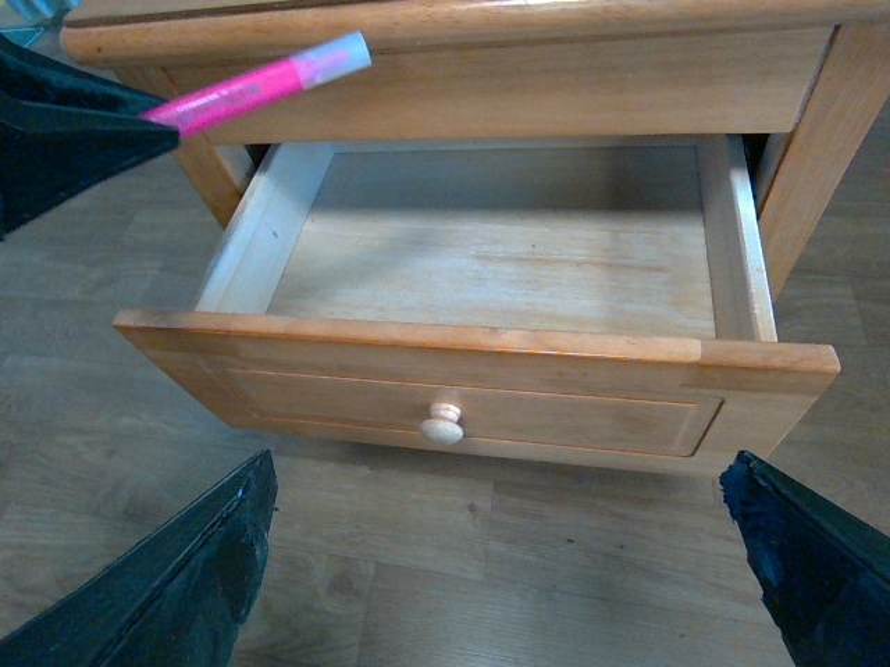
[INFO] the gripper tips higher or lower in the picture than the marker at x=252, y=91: lower
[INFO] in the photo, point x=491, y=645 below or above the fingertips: below
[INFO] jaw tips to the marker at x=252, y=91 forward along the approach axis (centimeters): 16.1
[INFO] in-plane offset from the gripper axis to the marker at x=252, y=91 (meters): 0.085 left and 0.046 up
